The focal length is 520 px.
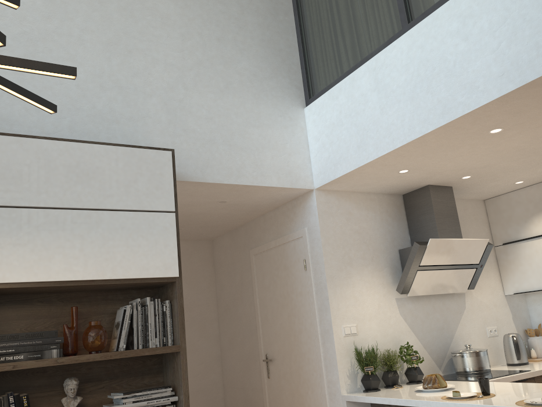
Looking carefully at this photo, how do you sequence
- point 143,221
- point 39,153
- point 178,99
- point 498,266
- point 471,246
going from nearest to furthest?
point 39,153 → point 143,221 → point 178,99 → point 471,246 → point 498,266

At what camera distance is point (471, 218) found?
501 cm

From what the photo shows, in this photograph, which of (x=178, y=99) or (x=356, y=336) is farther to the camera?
(x=356, y=336)

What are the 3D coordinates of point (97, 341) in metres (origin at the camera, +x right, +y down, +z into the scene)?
(-0.93, 0.74, 2.75)

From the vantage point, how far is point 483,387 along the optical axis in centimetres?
301

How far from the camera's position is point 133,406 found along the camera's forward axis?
2.75 m

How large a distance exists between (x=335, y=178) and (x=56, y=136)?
1.97 m

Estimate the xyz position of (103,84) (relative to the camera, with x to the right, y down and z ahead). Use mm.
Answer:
(-1124, -799, 3432)

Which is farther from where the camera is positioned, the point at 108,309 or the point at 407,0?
the point at 407,0

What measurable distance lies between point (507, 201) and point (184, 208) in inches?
121

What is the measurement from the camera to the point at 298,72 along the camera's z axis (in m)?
4.37

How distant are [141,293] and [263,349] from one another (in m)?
1.86

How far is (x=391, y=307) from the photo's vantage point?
419 centimetres

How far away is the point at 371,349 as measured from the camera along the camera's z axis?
378 centimetres

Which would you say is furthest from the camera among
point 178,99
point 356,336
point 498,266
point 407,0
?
point 498,266

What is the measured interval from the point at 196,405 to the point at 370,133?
332 cm

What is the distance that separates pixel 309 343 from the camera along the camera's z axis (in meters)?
4.09

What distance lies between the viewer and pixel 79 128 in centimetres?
327

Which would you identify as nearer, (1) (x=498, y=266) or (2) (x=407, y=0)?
(2) (x=407, y=0)

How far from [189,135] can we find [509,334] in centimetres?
327

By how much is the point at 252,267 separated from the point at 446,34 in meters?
2.75

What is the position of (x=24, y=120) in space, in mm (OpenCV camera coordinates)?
(-1499, -502, 3107)

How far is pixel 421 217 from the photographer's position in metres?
4.41
